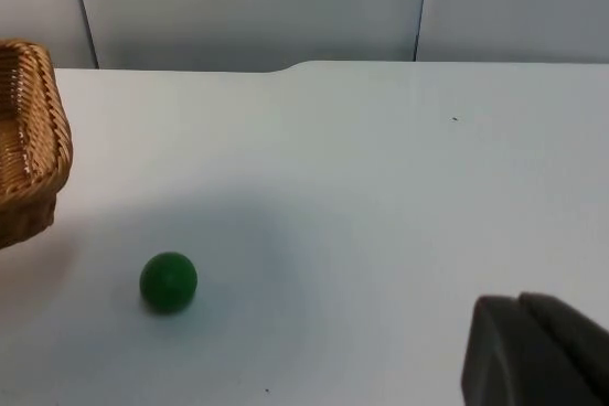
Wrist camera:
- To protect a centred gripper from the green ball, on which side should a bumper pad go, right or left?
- left
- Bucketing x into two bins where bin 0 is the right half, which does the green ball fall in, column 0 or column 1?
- column 1
